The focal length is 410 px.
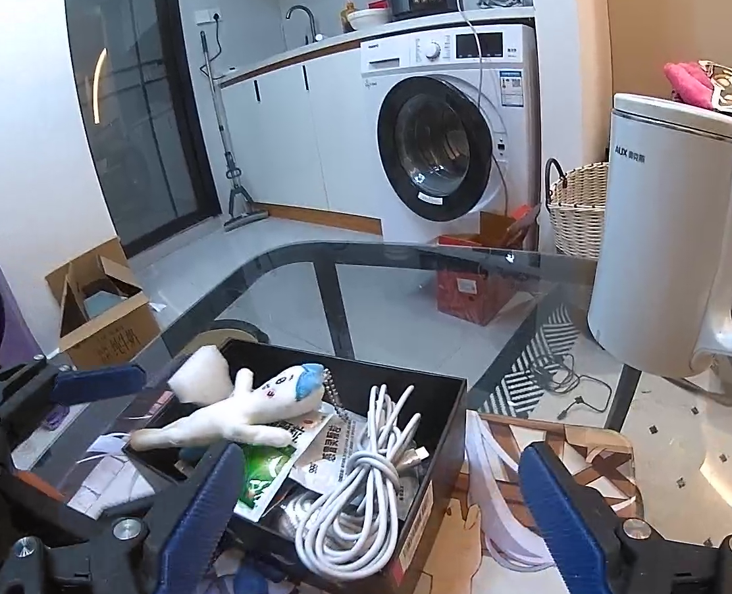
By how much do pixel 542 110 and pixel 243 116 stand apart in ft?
5.267

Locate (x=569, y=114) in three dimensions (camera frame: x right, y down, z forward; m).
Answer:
(0.550, -0.524, 0.937)

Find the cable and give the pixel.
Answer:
[357,498]

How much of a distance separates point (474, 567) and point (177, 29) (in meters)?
2.553

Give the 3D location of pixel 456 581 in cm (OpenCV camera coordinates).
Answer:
(4.8, 15.3, 17.5)

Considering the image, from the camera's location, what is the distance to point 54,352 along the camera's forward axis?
1.204m

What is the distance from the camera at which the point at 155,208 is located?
2034 mm

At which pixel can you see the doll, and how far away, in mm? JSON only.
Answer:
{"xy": [245, 406], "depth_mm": 204}

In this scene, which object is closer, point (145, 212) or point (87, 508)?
point (87, 508)

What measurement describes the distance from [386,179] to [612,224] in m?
1.244

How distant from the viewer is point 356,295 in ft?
2.110

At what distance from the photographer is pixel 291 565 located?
0.169m

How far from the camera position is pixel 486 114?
3.485 ft

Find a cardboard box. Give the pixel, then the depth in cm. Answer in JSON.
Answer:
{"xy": [107, 308], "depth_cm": 111.1}

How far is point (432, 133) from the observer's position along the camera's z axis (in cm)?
133.9

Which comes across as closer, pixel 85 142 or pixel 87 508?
pixel 87 508

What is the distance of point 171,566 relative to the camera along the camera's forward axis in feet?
0.189

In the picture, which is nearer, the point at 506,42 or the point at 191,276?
the point at 506,42

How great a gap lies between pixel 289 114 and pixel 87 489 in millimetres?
1828

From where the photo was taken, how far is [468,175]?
43.93 inches
